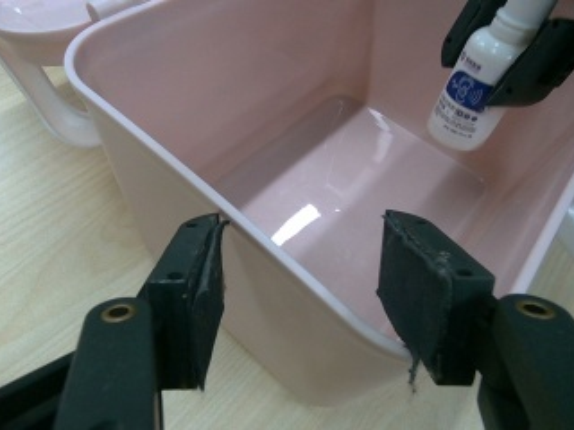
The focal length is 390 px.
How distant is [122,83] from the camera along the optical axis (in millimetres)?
152

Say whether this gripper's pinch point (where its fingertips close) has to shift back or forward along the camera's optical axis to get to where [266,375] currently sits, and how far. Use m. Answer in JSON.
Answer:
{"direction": "forward", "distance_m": 0.086}

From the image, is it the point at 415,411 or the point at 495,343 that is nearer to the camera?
the point at 495,343

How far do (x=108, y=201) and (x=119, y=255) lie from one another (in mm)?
41

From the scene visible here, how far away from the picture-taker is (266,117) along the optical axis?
0.853 ft

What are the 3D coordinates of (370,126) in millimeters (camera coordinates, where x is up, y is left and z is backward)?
(69, -64, -303)

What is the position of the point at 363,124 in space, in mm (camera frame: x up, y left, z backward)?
(70, -59, -303)

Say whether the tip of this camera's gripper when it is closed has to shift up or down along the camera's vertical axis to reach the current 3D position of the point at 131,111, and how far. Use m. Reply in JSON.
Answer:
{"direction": "up", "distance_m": 0.051}

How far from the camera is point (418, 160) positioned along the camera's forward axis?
290 millimetres

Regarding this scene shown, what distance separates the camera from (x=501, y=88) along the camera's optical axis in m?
0.169

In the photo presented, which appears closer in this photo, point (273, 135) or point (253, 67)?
point (253, 67)

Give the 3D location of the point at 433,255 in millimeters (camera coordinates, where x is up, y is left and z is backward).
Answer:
(-8, -29, -78)

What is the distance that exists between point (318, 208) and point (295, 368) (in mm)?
122

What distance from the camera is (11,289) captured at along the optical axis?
20.4cm

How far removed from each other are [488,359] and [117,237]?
212 millimetres

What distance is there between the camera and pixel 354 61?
11.49 inches

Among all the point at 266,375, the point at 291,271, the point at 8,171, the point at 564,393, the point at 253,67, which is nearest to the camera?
the point at 564,393

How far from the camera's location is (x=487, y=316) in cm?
7.1

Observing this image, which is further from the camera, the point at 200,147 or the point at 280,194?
the point at 280,194

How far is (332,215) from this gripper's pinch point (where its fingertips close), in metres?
0.143

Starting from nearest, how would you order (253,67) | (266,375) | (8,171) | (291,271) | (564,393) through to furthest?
(564,393), (291,271), (266,375), (253,67), (8,171)

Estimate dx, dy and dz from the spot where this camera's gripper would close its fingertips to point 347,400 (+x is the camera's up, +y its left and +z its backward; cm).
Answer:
(-6.1, -1.6, -2.8)

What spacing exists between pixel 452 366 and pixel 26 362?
0.659 ft

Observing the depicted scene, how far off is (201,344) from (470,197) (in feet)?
0.827

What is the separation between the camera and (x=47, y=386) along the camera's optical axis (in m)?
0.060

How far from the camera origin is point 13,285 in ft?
0.675

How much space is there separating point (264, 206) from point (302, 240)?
0.110ft
